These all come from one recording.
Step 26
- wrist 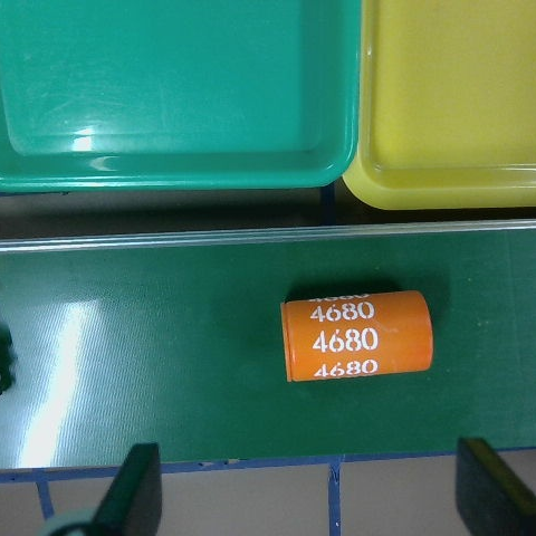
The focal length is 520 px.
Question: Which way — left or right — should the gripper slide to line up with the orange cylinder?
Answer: Right

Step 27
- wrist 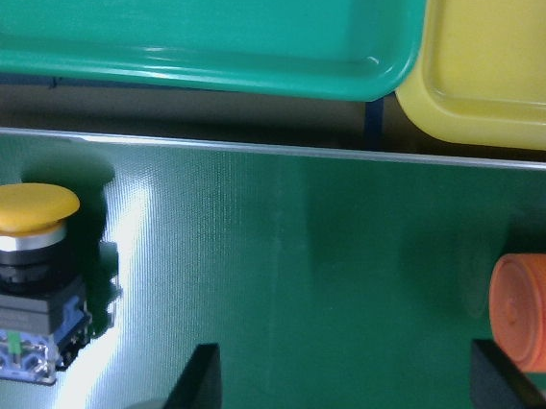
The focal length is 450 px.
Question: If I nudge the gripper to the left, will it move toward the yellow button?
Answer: Yes

